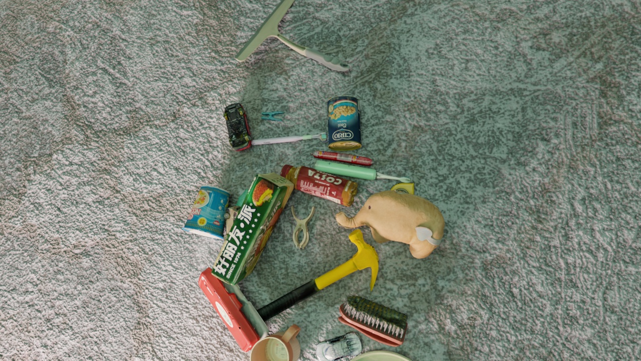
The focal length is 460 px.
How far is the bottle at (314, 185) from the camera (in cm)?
104.2
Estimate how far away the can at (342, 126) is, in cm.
104.5
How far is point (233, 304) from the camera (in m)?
0.997
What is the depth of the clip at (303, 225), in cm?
104.7
